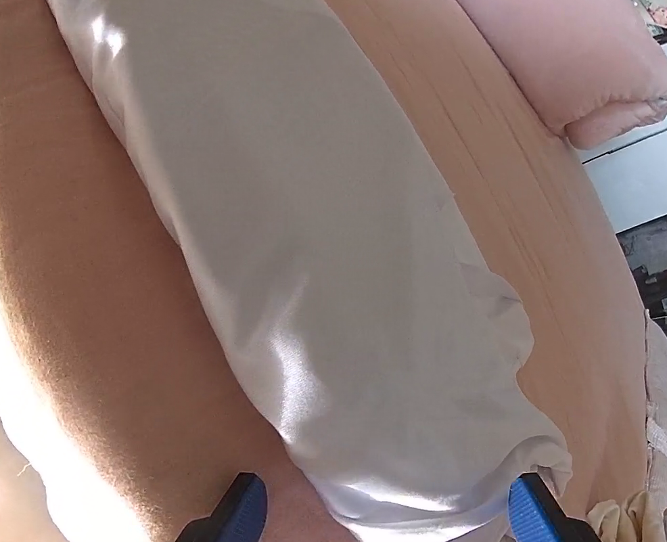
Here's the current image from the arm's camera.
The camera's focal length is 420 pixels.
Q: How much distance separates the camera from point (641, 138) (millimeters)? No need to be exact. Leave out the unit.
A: 1545
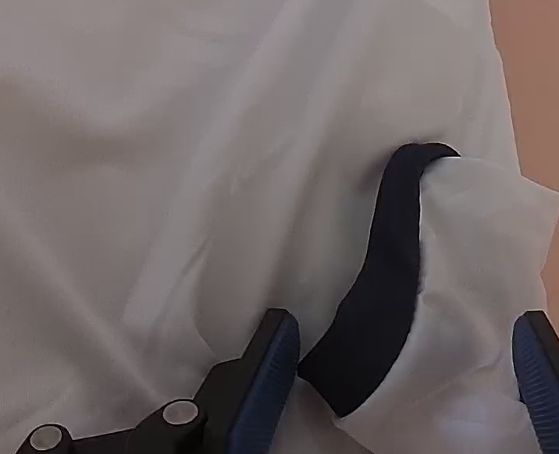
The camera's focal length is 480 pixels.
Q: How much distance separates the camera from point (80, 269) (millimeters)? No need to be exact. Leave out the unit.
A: 110
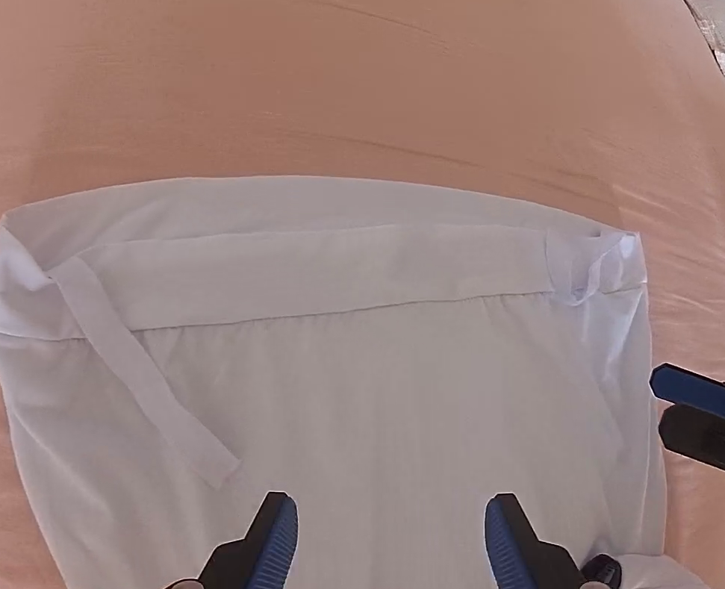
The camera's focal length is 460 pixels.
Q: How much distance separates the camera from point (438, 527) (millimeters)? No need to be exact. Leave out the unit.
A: 198
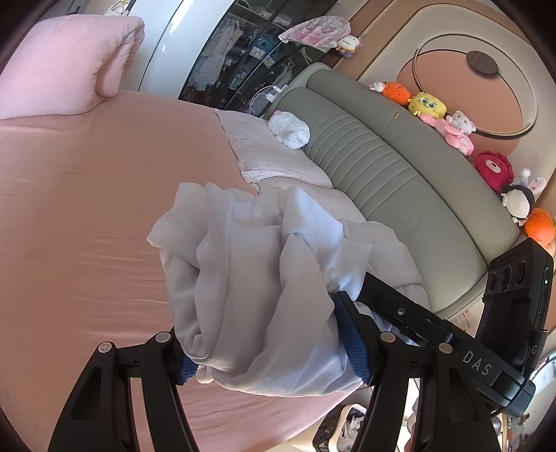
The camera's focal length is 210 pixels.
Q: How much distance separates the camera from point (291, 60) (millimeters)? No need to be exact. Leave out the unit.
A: 1626
